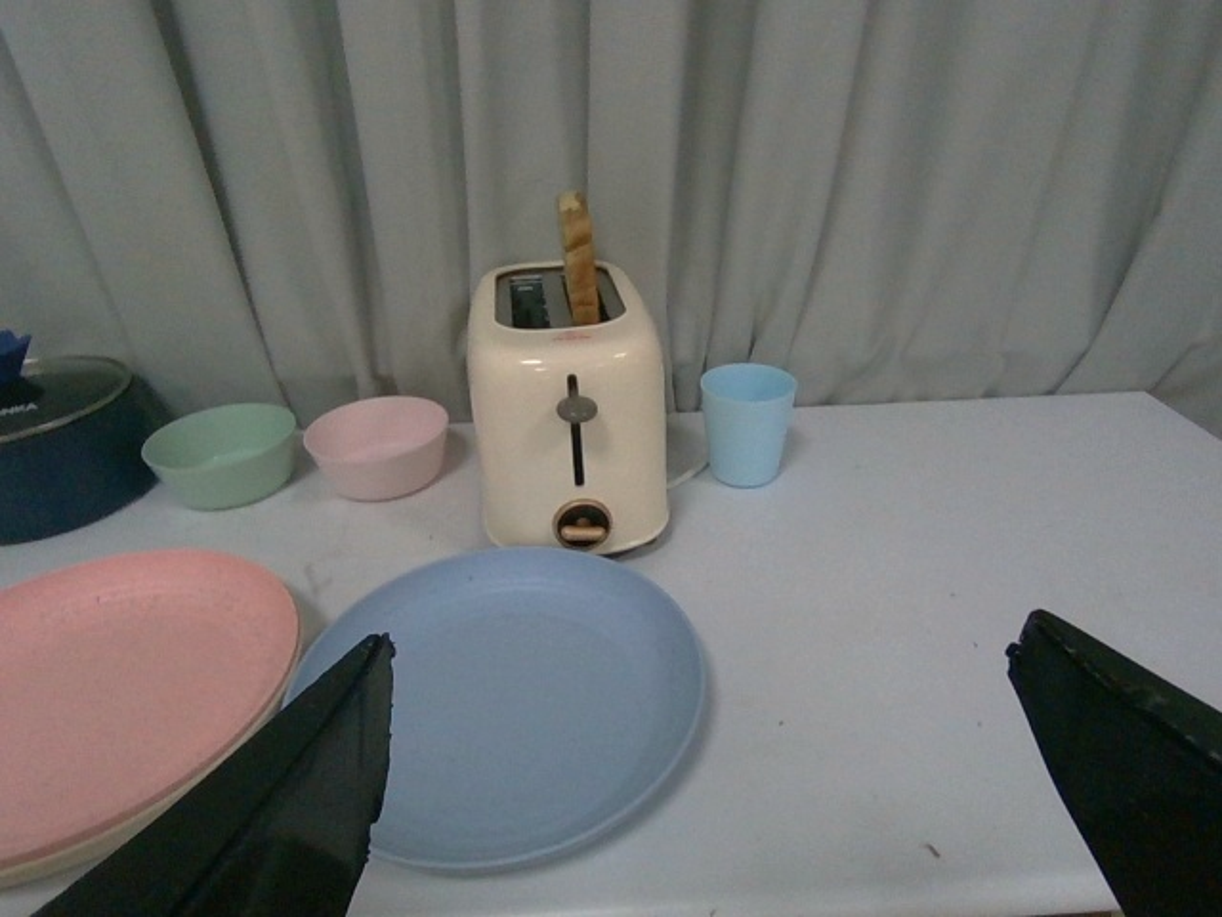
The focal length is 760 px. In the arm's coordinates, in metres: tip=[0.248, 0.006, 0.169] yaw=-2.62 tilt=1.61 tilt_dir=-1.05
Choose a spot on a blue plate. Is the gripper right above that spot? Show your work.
Blue plate: pixel (508, 698)
Spot straight below the gripper: below the image
Offset right in the image ≈ -0.075 m
Offset up in the image ≈ 0.245 m
Image right, in the arm's axes = (cos(yaw), sin(yaw)) = (cos(-2.62), sin(-2.62)) = (-0.867, -0.498)
Image up, in the arm's axes = (-sin(yaw), cos(yaw)) = (0.498, -0.867)
Move = offset right × image right + offset up × image up = -0.075 × (-0.867, -0.498) + 0.245 × (0.498, -0.867) = (0.187, -0.175) m
Goal = tip + move = (0.248, 0.006) + (0.187, -0.175) = (0.435, -0.169) m
Distance to move = √(0.187² + (-0.175)²) = 0.256 m
Lined up (within 0.02 m)? 0.256 ≥ 0.02, so no
